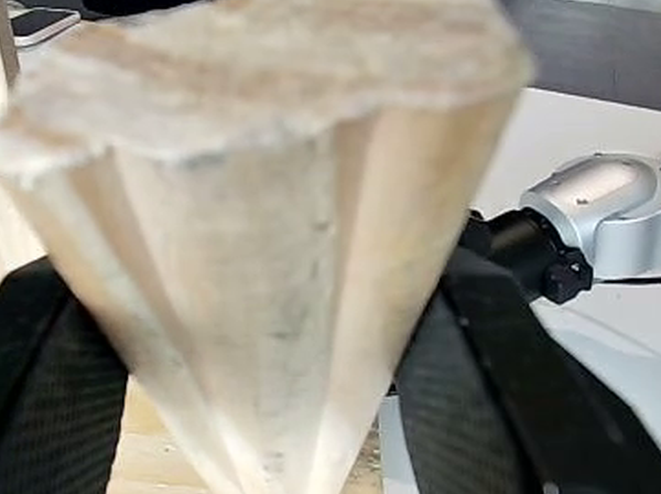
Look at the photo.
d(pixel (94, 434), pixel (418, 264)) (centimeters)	4.8
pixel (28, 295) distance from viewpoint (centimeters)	6.4
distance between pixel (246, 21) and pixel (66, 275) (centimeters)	3.8
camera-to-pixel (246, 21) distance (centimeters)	6.2
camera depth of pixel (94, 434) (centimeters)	7.2
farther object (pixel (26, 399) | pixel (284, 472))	pixel (284, 472)
